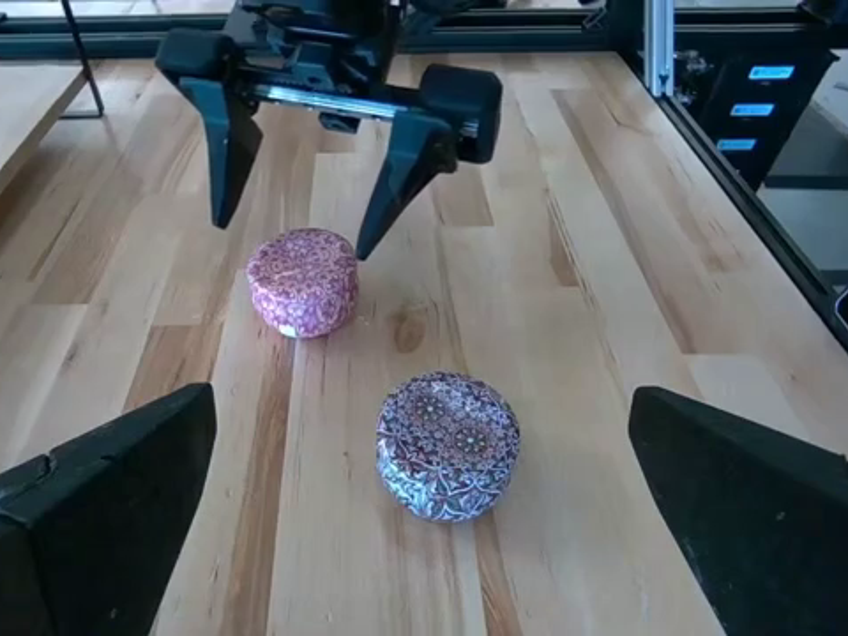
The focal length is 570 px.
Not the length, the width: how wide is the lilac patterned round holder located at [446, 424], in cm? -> 6.0
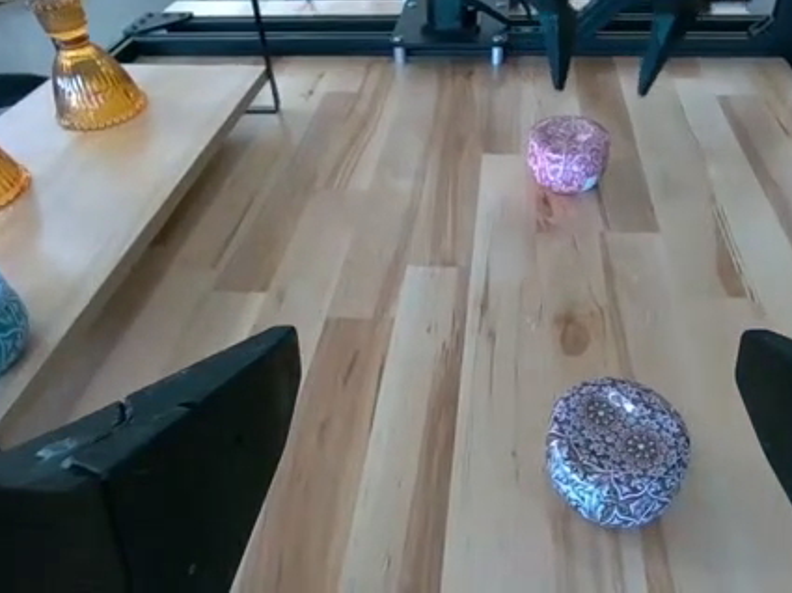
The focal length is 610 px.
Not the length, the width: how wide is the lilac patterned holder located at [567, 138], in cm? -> 6.1
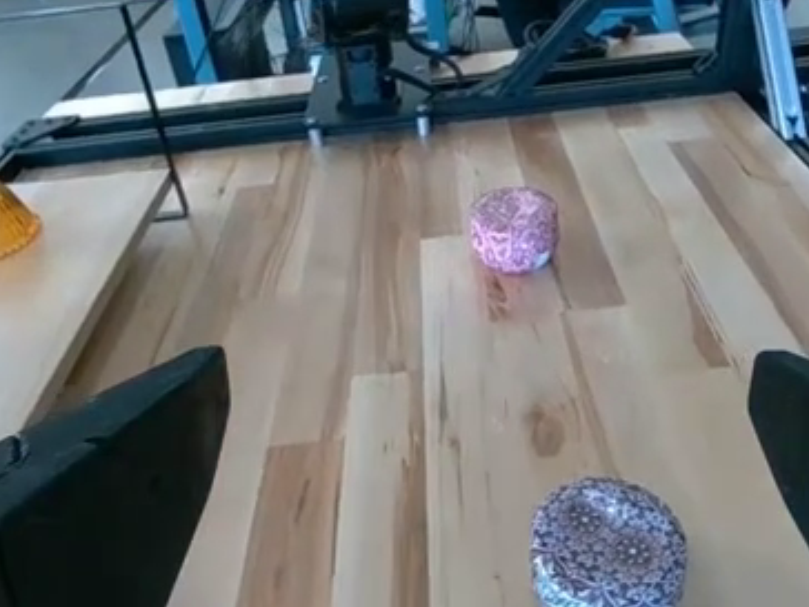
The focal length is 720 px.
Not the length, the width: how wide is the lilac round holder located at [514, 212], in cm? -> 5.8
